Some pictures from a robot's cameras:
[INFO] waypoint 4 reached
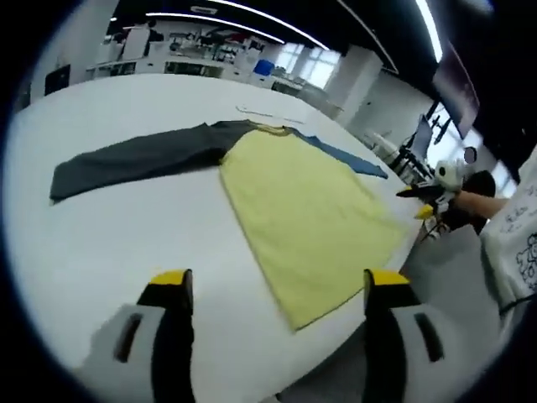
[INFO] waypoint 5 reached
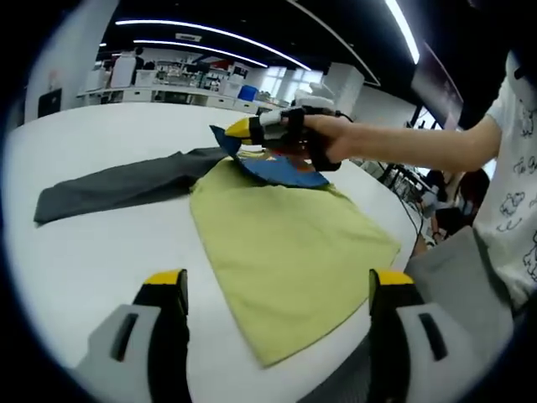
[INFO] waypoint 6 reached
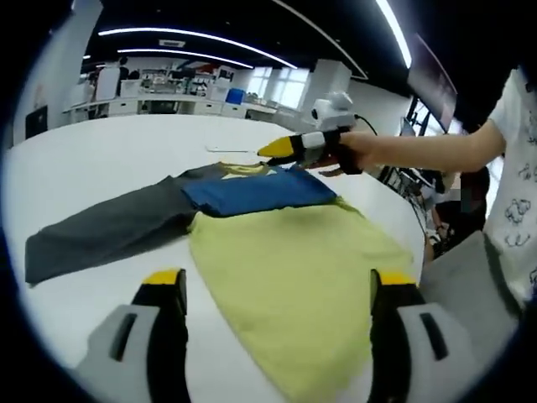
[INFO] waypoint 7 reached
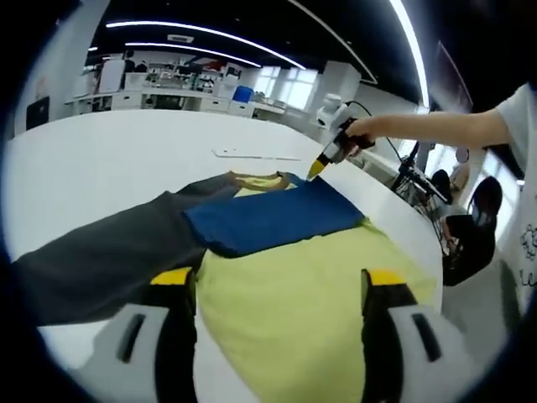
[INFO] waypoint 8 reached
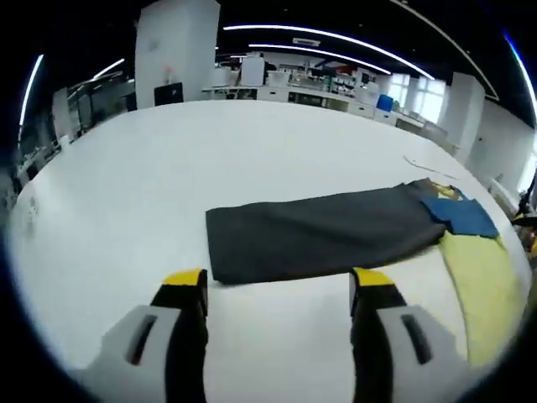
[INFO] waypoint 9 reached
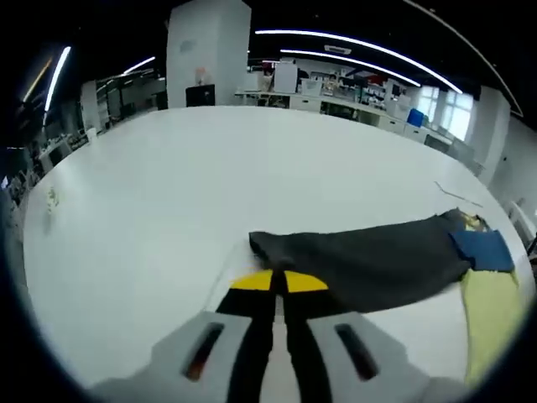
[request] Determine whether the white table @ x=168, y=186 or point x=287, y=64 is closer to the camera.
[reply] the white table @ x=168, y=186
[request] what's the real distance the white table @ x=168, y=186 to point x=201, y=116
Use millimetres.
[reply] 578 millimetres
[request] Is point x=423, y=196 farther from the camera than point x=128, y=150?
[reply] no
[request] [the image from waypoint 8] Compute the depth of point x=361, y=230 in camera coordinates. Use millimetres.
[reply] 183 millimetres
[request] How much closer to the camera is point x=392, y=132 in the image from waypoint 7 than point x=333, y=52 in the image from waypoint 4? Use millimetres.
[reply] 3973 millimetres
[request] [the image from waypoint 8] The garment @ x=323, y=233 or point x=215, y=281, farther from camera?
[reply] the garment @ x=323, y=233
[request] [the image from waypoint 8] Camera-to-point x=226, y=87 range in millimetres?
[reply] 1880 millimetres
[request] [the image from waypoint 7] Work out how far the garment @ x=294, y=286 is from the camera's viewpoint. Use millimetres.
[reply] 177 millimetres
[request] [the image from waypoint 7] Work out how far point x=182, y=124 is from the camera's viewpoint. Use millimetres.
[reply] 544 millimetres
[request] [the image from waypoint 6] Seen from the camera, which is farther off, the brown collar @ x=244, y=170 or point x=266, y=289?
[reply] the brown collar @ x=244, y=170
